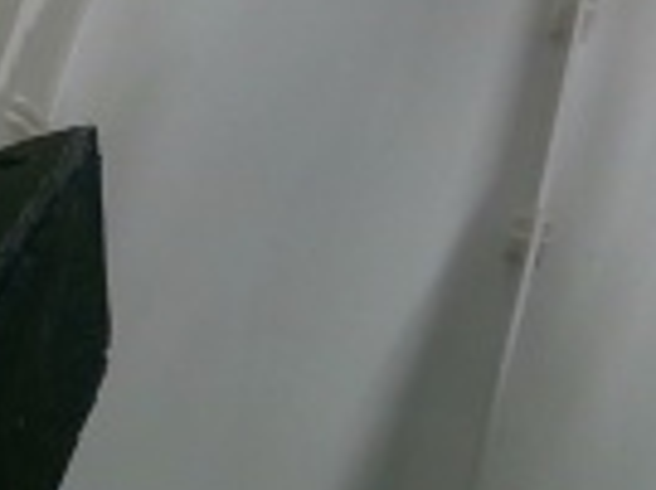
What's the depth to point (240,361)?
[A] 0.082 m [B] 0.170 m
[B]
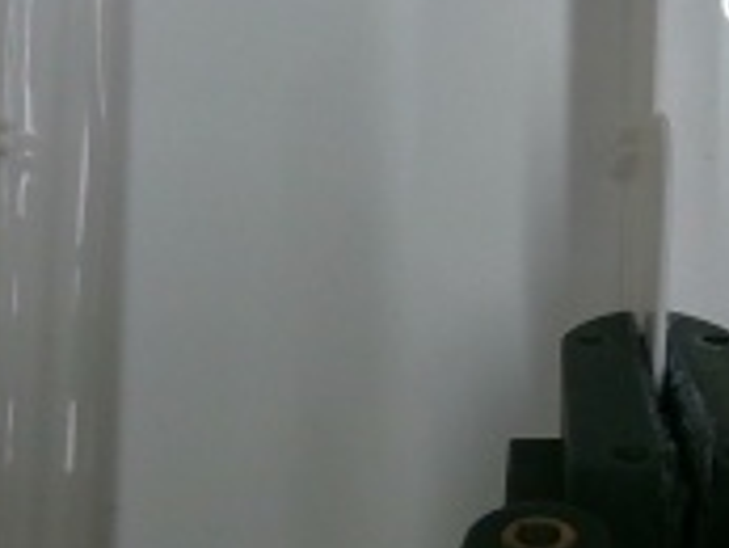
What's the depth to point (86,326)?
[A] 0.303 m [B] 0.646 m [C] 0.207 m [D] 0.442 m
[C]
